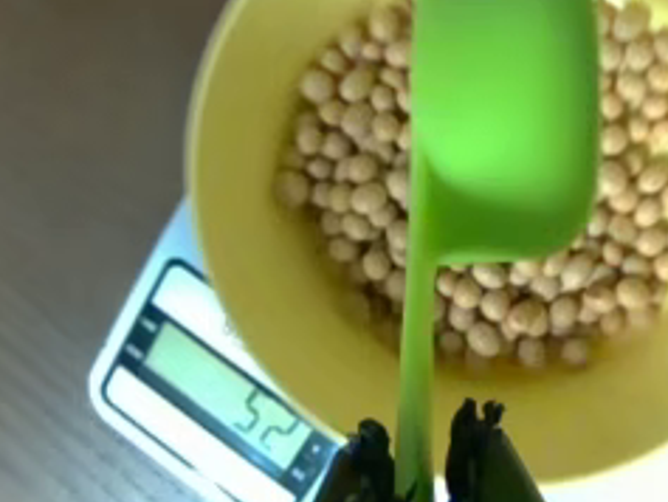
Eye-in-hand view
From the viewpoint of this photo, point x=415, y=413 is 0.095m away.
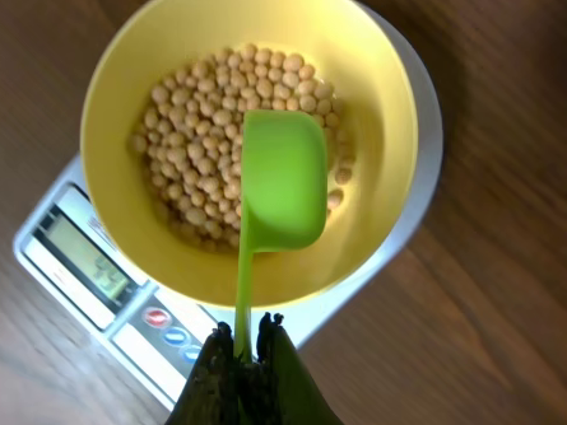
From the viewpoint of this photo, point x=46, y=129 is 0.225m away.
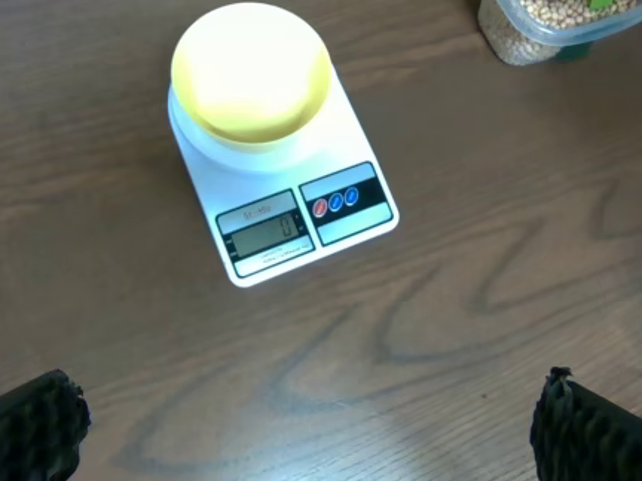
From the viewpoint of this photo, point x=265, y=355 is 0.385m away.
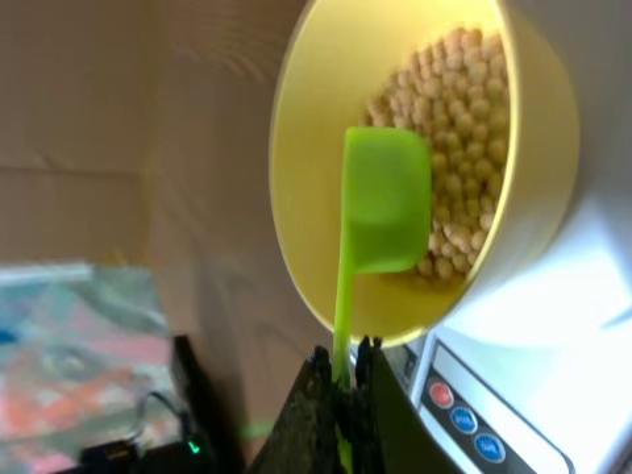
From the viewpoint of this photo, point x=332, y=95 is 0.174m away.
